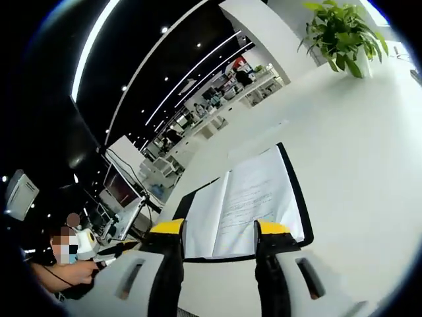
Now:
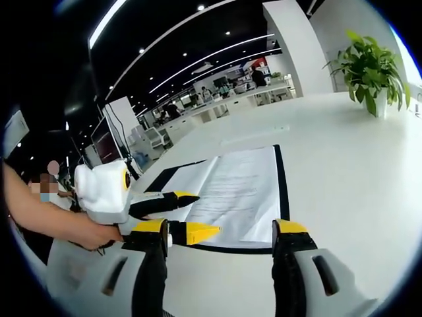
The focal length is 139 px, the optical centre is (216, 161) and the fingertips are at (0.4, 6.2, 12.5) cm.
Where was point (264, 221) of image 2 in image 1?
[285, 221]
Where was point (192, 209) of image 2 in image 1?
[220, 228]
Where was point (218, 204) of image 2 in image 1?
[241, 217]
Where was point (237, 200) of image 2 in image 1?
[256, 209]
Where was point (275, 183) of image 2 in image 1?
[288, 183]
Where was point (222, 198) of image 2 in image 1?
[243, 210]
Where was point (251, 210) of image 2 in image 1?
[271, 214]
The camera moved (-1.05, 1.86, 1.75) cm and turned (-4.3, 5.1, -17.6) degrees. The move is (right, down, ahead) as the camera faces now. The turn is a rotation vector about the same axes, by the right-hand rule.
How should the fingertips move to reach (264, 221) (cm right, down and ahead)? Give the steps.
Same point in image 1: (285, 221)
Lens distortion: too large to triangulate
Depth ≈ 19.0 cm
Right of the camera ≈ 7.2 cm
Down from the camera ≈ 9.2 cm
Offset = (right, down, depth) - fingertips = (7.2, 9.2, 19.0) - (0.4, 6.2, 12.5) = (6.8, 3.0, 6.5) cm
Between the fingers? no
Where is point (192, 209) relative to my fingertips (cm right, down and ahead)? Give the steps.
Same point in image 1: (220, 228)
Lens distortion: small
With the camera's turn undone = (220, 228) rotated by (4.3, -5.1, 17.6) degrees = (189, 212)
Parallax in x = 189 - 192 = -3 px, too small to triangulate
Depth ≈ 28.6 cm
Right of the camera ≈ -5.2 cm
Down from the camera ≈ 10.5 cm
Offset = (right, down, depth) - fingertips = (-5.2, 10.5, 28.6) - (0.4, 6.2, 12.5) = (-5.6, 4.3, 16.1) cm
Between the fingers? no
